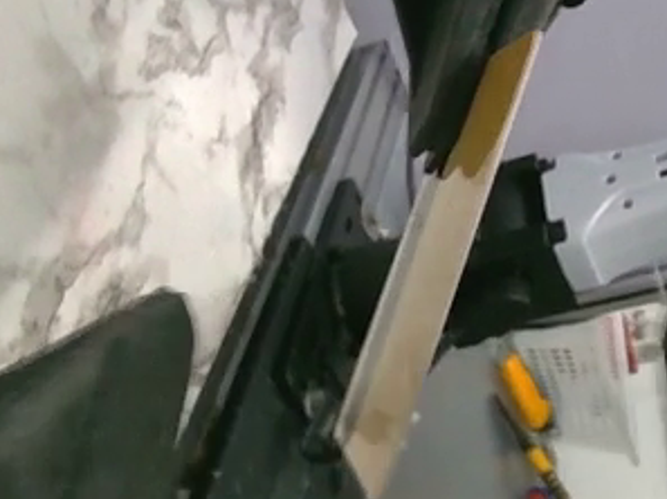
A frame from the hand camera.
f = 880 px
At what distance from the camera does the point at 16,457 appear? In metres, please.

Looks like 0.097 metres.

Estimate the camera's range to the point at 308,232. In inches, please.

That's 21.1 inches.

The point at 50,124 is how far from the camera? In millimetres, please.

Close to 340 millimetres.

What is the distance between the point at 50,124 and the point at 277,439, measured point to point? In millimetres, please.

Approximately 191 millimetres.

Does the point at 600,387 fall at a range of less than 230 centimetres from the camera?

yes

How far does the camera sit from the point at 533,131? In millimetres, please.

About 783 millimetres from the camera.

